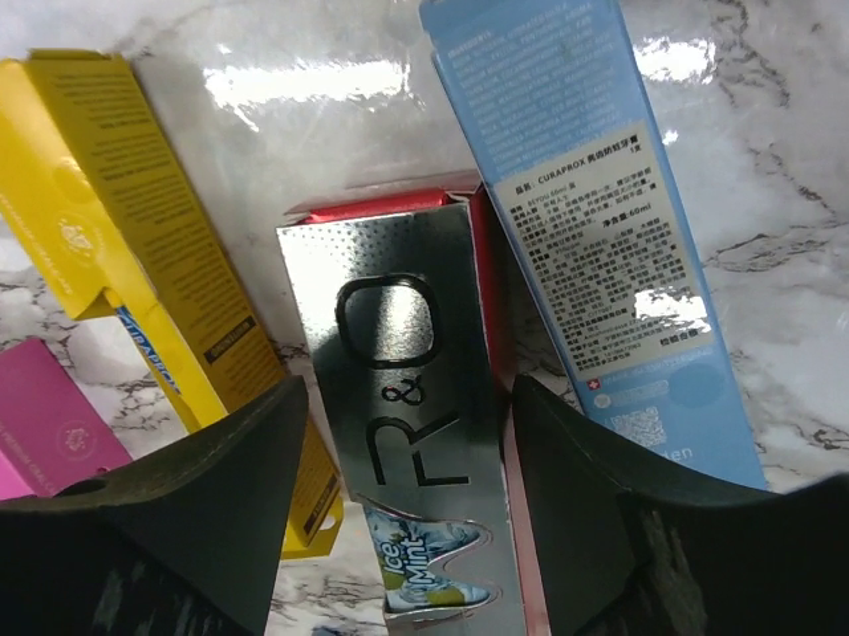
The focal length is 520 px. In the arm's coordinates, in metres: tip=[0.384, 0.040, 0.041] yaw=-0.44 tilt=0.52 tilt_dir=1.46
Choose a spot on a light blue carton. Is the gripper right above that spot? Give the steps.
Light blue carton: at (540, 76)
Spot straight below the gripper: (406, 389)
Error right in the image ≈ 0.032 m
Error up in the image ≈ 0.080 m
Image right, in the arm's axes = (cos(yaw), sin(yaw)) = (cos(-0.44), sin(-0.44)) = (0.905, -0.426)
Image up, in the arm's axes = (-sin(yaw), cos(yaw)) = (0.426, 0.905)
Move = error right × image right + error up × image up = 0.032 × (0.905, -0.426) + 0.080 × (0.426, 0.905) = (0.063, 0.059) m
Target = tip + move = (0.384, 0.040) + (0.063, 0.059) = (0.447, 0.099) m
Length of the move = √(0.063² + 0.059²) = 0.086 m
Lined up (within 0.02 m)? 0.086 ≥ 0.02, so no
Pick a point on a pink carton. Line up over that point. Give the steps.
Pink carton: at (57, 443)
Spot straight below the gripper: (406, 389)
Error right in the image ≈ -0.136 m
Error up in the image ≈ -0.039 m
Image right, in the arm's axes = (cos(yaw), sin(yaw)) = (cos(-0.44), sin(-0.44)) = (0.905, -0.426)
Image up, in the arm's axes = (-sin(yaw), cos(yaw)) = (0.426, 0.905)
Move = error right × image right + error up × image up = -0.136 × (0.905, -0.426) + (-0.039) × (0.426, 0.905) = (-0.140, 0.023) m
Target = tip + move = (0.384, 0.040) + (-0.140, 0.023) = (0.244, 0.063) m
Length of the move = √((-0.140)² + 0.023²) = 0.142 m
Lined up already (within 0.02 m)? 0.142 ≥ 0.02, so no
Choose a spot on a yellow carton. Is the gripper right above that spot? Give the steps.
Yellow carton: at (98, 202)
Spot straight below the gripper: (406, 389)
Error right in the image ≈ -0.075 m
Error up in the image ≈ 0.054 m
Image right, in the arm's axes = (cos(yaw), sin(yaw)) = (cos(-0.44), sin(-0.44)) = (0.905, -0.426)
Image up, in the arm's axes = (-sin(yaw), cos(yaw)) = (0.426, 0.905)
Move = error right × image right + error up × image up = -0.075 × (0.905, -0.426) + 0.054 × (0.426, 0.905) = (-0.045, 0.081) m
Target = tip + move = (0.384, 0.040) + (-0.045, 0.081) = (0.339, 0.121) m
Length of the move = √((-0.045)² + 0.081²) = 0.093 m
Lined up (within 0.02 m)? 0.093 ≥ 0.02, so no
